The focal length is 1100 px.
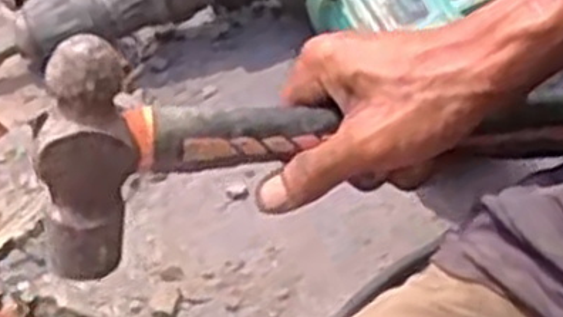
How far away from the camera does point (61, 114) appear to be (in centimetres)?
49.8

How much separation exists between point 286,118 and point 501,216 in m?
0.111

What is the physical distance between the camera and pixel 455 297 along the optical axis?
18.96 inches

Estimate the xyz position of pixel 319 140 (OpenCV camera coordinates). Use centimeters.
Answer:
(1.8, -0.9, 53.1)

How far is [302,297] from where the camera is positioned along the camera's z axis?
64.6cm

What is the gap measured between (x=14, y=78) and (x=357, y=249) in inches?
10.49

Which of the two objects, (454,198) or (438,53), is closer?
(438,53)

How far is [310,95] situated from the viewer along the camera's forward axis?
0.532 meters

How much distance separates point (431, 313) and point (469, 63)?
114mm

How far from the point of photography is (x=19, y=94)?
28.85 inches

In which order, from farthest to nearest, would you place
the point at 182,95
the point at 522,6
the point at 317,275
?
the point at 182,95
the point at 317,275
the point at 522,6

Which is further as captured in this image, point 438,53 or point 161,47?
point 161,47

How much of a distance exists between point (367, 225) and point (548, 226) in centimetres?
21.3

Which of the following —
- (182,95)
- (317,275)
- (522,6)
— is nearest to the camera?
(522,6)

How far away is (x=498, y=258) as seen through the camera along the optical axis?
0.478 meters

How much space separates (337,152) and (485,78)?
76mm

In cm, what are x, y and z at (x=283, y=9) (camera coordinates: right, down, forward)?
(0.2, -10.7, 78.9)

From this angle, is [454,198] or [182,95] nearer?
[454,198]

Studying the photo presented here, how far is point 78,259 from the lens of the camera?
1.717ft

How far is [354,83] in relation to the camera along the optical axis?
20.28 inches

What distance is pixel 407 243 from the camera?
2.166 ft

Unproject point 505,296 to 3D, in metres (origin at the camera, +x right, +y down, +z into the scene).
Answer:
(0.096, 0.059, 0.471)

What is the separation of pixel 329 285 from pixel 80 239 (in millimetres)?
183
